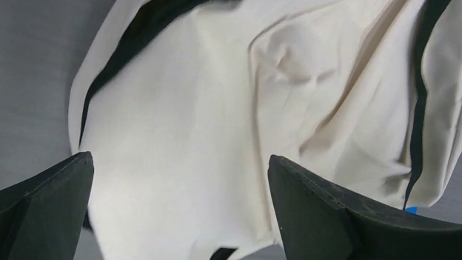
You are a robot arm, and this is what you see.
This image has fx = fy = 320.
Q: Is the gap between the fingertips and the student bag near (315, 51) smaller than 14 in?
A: Yep.
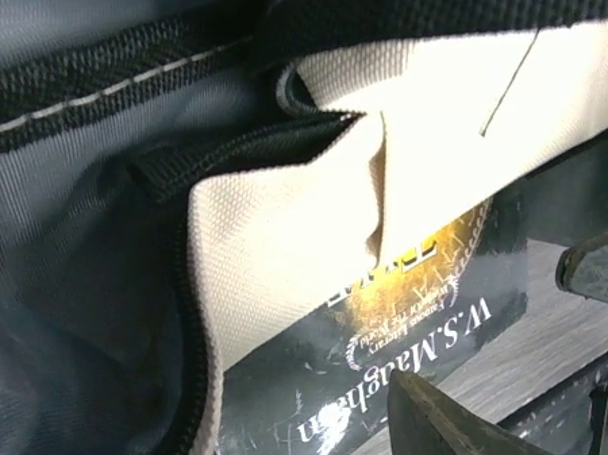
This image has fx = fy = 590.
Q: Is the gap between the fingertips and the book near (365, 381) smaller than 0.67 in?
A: Nope.
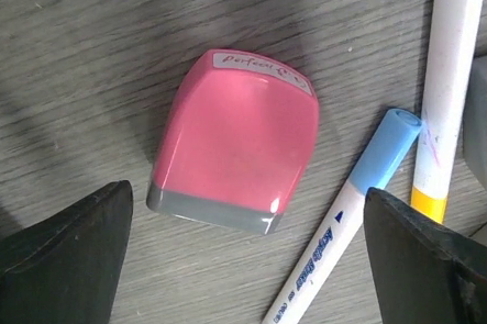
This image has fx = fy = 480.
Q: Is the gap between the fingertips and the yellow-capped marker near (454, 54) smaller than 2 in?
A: Nope.
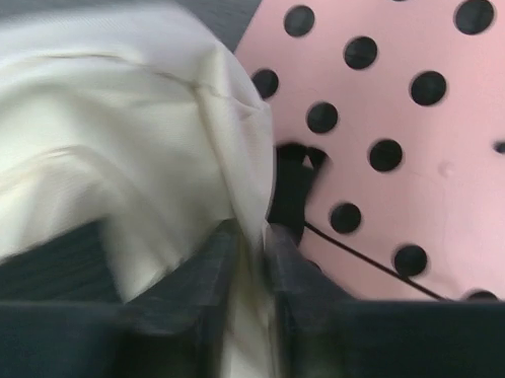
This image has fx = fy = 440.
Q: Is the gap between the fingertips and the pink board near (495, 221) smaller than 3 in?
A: Nope.
